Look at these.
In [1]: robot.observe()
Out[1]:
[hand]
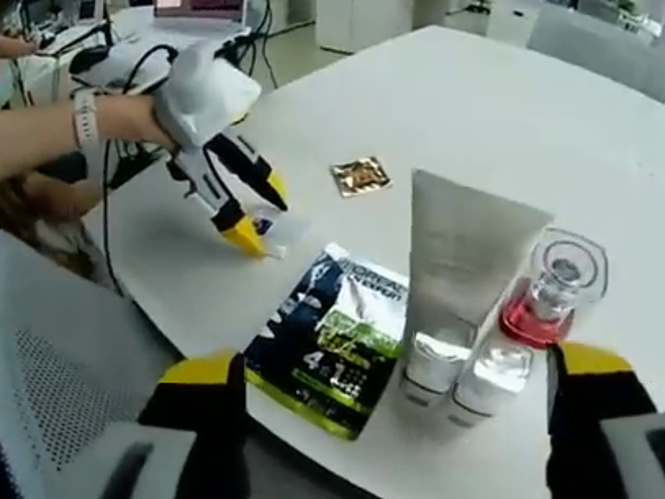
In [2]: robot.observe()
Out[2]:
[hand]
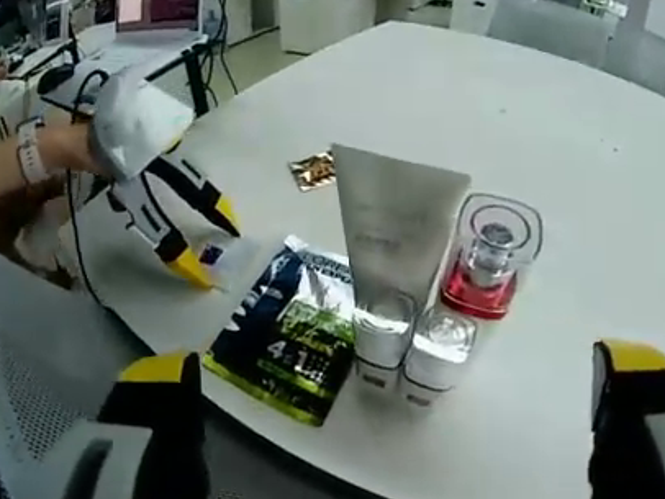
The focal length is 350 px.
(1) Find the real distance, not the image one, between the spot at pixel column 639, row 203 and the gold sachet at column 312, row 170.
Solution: ~18.4 inches.
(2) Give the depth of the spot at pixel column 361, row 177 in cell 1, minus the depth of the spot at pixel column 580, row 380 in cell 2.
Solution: 7.9 inches.
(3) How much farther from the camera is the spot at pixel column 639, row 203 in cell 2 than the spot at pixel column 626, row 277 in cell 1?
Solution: 2.3 inches.
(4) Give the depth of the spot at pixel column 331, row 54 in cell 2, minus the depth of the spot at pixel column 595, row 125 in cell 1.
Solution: 9.5 inches.
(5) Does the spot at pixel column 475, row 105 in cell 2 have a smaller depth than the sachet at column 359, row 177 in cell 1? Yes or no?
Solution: No.
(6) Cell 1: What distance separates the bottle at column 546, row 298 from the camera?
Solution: ~5.2 inches.
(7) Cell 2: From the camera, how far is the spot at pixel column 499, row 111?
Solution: ~20.3 inches.
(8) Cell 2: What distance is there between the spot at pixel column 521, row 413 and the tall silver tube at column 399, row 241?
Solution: ~7.3 inches.
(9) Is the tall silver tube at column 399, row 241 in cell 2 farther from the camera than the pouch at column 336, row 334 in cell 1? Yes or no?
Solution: No.
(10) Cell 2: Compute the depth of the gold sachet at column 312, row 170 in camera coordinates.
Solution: ~17.0 inches.
